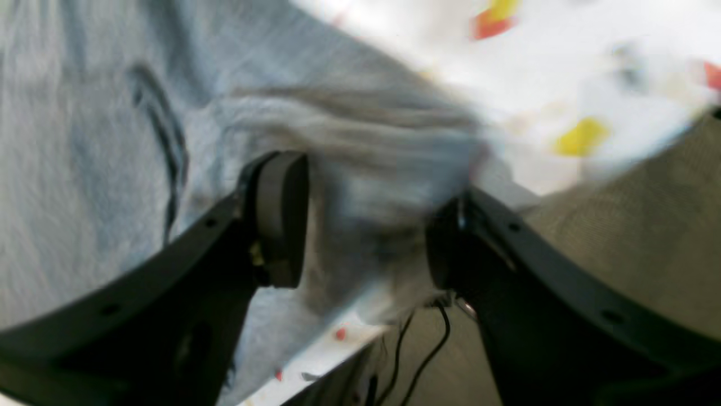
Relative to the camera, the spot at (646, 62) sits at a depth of 8.4 centimeters.
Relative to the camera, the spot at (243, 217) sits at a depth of 8.4 centimeters.
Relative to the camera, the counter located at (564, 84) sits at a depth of 9.4 centimeters.
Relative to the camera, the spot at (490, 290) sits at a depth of 7.9 centimeters.
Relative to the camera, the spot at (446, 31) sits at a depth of 10.1 centimeters.
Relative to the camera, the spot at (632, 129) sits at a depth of 9.1 centimeters.
